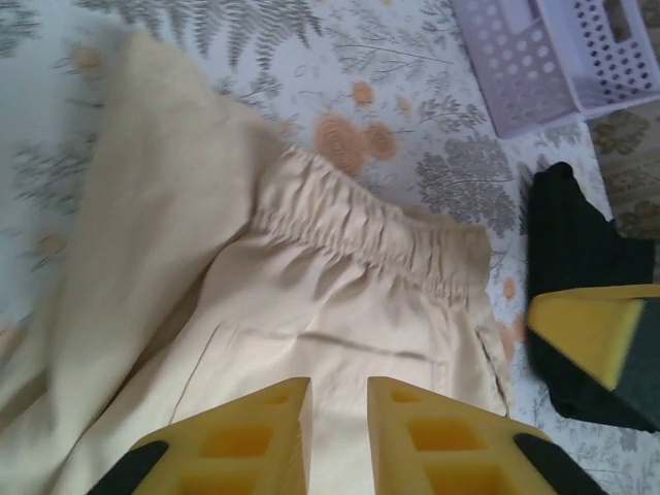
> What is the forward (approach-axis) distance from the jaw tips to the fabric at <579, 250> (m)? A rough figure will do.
0.31 m
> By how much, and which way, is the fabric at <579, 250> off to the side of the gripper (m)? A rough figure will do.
Right: 0.26 m
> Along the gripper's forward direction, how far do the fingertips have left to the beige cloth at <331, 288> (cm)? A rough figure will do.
9 cm
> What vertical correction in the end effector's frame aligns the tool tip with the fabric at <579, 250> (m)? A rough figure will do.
Down: 0.12 m
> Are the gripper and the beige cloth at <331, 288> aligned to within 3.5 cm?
Yes
